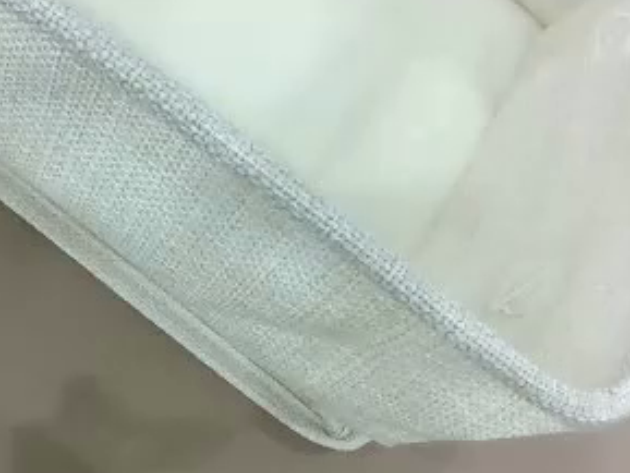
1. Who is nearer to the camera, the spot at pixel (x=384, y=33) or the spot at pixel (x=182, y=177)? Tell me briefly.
Looks like the spot at pixel (x=182, y=177).
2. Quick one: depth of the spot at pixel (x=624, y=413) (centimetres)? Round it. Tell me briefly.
15 cm.
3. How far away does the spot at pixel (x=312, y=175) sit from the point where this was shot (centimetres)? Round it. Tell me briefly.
Depth: 27 cm.
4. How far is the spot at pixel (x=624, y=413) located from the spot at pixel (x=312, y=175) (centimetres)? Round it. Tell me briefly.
That's roughly 15 cm.
